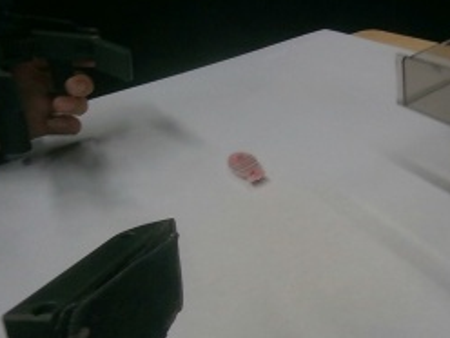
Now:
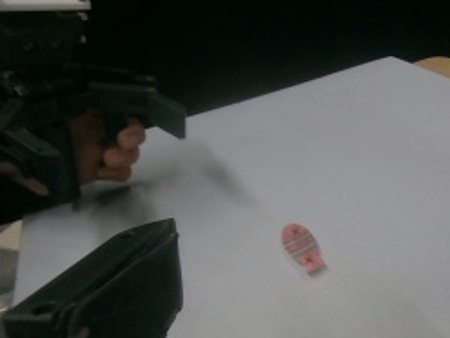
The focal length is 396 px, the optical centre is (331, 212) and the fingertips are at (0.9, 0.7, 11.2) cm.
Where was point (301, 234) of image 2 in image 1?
[245, 158]
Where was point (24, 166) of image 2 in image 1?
out of view
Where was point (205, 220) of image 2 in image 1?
[157, 160]
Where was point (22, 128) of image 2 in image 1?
out of view
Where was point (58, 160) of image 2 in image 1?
[12, 80]
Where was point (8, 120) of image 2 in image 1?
out of view
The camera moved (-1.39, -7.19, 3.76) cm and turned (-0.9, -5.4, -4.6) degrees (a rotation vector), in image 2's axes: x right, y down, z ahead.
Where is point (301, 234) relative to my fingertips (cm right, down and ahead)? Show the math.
In image 1: (245, 158)
Lens distortion: small
With the camera's turn undone = (245, 158) rotated by (0.9, 5.4, 4.6) degrees = (288, 147)
Disparity in y = 147 - 234 = -87 px
Pixels from centre = 147 - 212 = -65 px
Depth = (focal length · move down - pixels from centre · move ahead) / disparity = (396 · (-7.19) - (-65) · 3.76) / (-87) = (-2847.24 - (-244.4)) / (-87) = -2602.84 / (-87) = 29.9 cm
Right of the camera = (x - centre x) · depth / focal length = (301 - 331) · 29.9 / 396 = -2.3 cm
Down from the camera = (y - centre y) · depth / focal length = (234 - 212) · 29.9 / 396 = 1.7 cm
Offset = (right, down, depth) - fingertips = (-2.3, 1.7, 29.9) - (0.9, 0.7, 11.2) = (-3.2, 1.0, 18.7) cm
Between the fingers? no
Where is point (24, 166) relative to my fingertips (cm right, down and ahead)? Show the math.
In image 1: out of view, so can't triangulate
Depth ≈ 22.8 cm
Right of the camera ≈ -17.9 cm
Down from the camera ≈ -2.7 cm
Offset = (right, down, depth) - fingertips = (-17.9, -2.7, 22.8) - (0.9, 0.7, 11.2) = (-18.8, -3.4, 11.6) cm
Between the fingers? no
